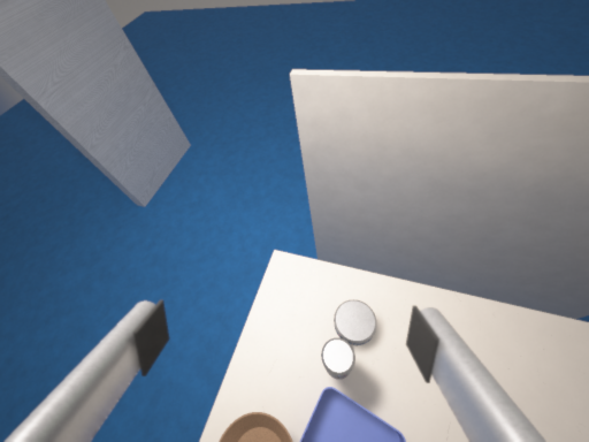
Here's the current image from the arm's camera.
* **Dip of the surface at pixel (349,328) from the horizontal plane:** 0 degrees
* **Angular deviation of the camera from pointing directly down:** 34 degrees
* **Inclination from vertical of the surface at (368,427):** 90 degrees
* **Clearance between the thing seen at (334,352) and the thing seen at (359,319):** 1.6 cm
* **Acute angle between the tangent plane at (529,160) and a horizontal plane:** 90 degrees
